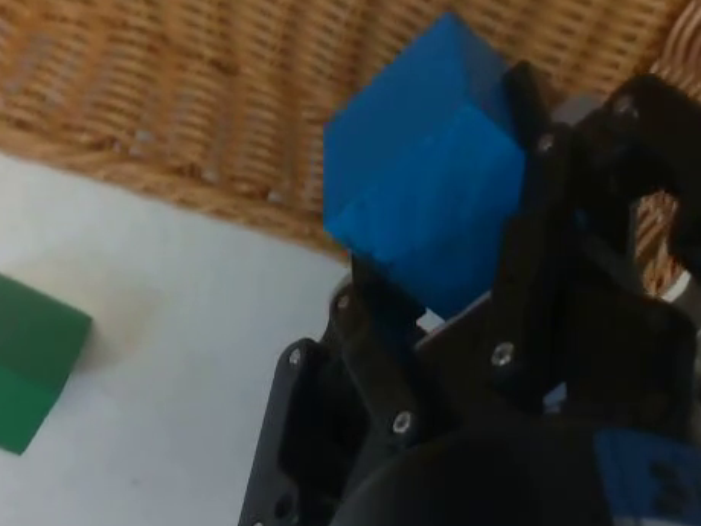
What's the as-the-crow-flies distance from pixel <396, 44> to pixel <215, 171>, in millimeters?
77mm
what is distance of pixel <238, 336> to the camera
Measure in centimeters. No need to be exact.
43cm
